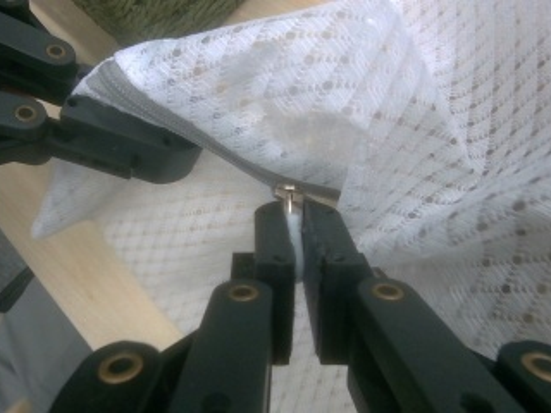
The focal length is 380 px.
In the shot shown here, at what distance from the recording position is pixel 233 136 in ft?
0.436

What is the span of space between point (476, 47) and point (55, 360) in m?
0.312

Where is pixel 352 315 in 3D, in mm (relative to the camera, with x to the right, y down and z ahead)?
(15, 21, 73)

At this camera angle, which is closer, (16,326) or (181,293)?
(181,293)

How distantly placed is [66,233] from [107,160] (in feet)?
0.316

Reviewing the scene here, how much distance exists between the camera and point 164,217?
0.191 meters

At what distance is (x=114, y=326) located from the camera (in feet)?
0.612

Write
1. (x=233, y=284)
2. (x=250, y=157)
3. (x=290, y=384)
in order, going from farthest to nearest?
(x=290, y=384), (x=250, y=157), (x=233, y=284)

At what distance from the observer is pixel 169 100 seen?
125 millimetres

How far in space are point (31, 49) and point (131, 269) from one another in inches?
4.40

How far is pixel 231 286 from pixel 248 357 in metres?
0.020

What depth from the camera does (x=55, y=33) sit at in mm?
247

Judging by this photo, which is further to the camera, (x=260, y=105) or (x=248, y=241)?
(x=248, y=241)

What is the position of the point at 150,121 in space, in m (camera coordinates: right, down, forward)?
(-0.047, -0.032, 0.139)

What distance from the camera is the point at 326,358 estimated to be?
0.254 ft

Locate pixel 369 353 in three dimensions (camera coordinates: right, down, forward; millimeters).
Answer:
(16, 26, 66)

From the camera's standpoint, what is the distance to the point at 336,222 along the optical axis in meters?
0.094

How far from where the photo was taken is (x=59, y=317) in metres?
0.254

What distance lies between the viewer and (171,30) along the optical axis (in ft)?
0.655

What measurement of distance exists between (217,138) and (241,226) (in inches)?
2.35

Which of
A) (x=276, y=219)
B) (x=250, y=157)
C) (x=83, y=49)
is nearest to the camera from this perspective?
(x=276, y=219)

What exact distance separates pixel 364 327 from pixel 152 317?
145 mm

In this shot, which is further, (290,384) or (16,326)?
(16,326)
